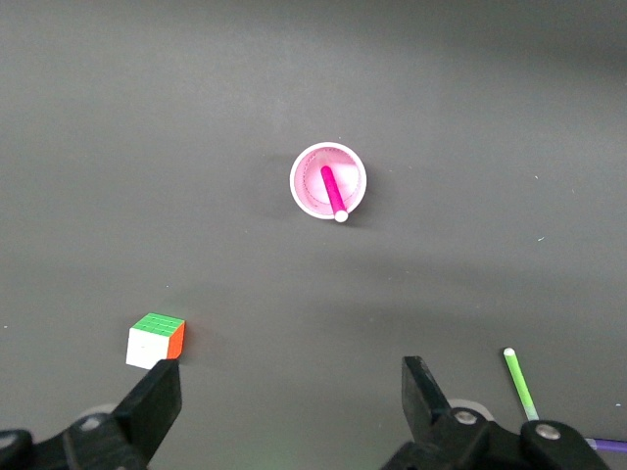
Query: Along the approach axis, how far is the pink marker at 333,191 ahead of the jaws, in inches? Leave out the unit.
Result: 11.8
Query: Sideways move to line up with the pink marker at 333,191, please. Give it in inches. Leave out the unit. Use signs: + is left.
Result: -1.2
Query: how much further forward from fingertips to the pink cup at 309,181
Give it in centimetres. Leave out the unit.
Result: 38.3
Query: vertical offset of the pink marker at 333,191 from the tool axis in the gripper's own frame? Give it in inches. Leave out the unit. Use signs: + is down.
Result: -3.7
